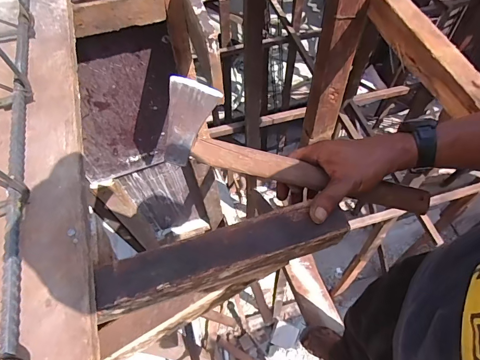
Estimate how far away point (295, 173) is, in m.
0.398
